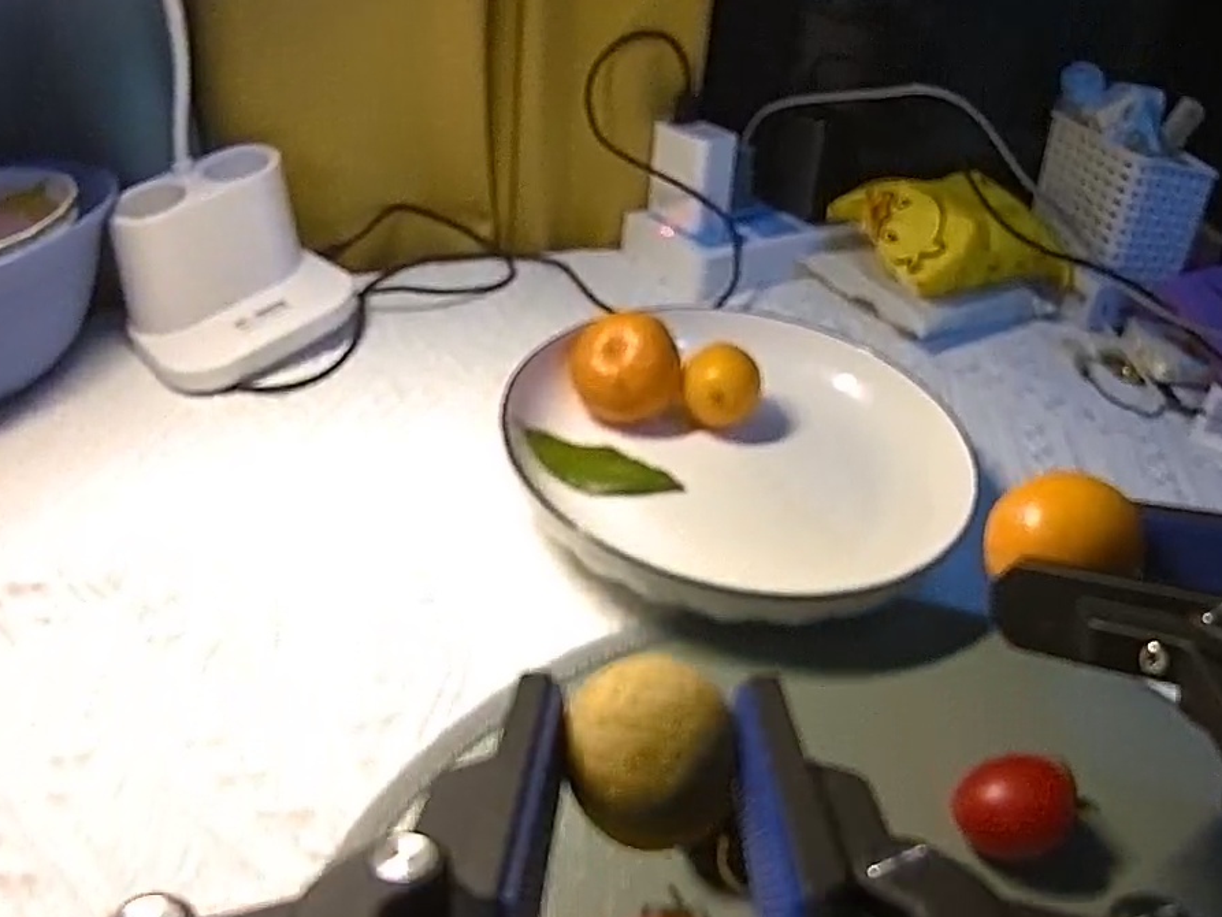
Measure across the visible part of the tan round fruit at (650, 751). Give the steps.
True size ≈ 2.9 cm
Edges: (650, 650), (650, 850)
Size in pixels = 850 - 650 = 200 px
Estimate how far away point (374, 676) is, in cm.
23.3
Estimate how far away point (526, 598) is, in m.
0.27
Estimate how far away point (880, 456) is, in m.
0.33
